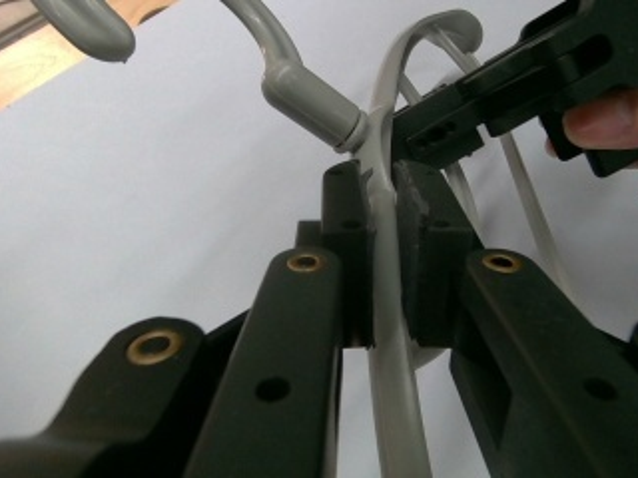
The depth of the point at (224,345) is 0.074 m.
The point at (294,26) is at a depth of 0.363 m.
When the point at (200,243) and the point at (509,289) are compared by camera distance, the farther is the point at (200,243).
Seen from the camera, the point at (453,271) lies at a depth of 0.080 m.
The straight-line distance between the point at (214,222) and the point at (453,271) is 0.211 m.
The photo places the point at (214,222) at a depth of 0.272 m.
